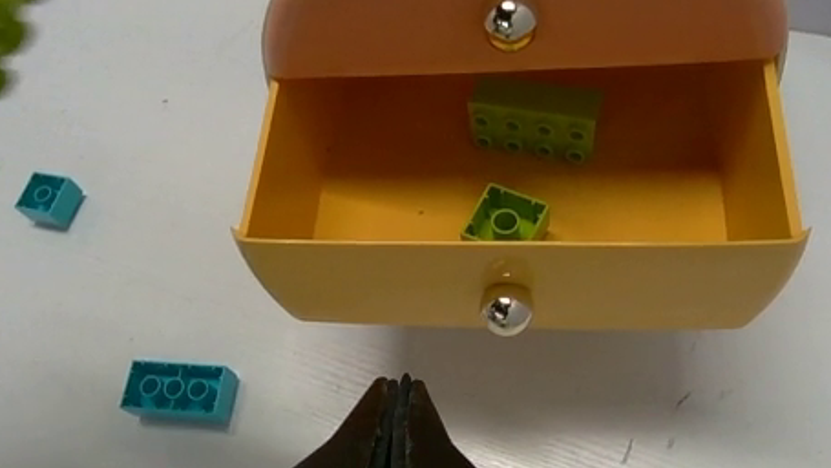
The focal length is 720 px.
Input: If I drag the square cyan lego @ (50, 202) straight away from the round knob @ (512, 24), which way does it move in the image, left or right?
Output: Left
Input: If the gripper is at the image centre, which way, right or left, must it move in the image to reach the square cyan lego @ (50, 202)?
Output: Left
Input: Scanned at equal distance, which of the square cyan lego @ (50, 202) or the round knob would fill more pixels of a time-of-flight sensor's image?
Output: The square cyan lego
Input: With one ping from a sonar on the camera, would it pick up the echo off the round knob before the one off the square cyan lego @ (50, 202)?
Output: Yes
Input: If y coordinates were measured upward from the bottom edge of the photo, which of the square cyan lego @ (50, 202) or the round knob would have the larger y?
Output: The round knob
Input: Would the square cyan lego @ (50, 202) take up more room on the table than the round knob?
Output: Yes
